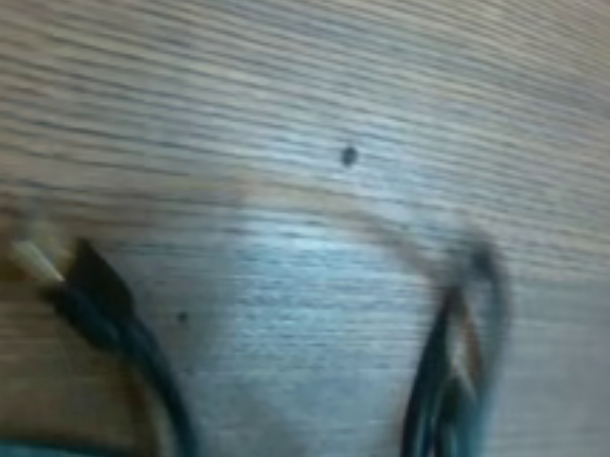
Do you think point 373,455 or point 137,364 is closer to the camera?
Point 137,364

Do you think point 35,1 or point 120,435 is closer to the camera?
Point 35,1

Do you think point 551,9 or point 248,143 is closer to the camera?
Point 248,143

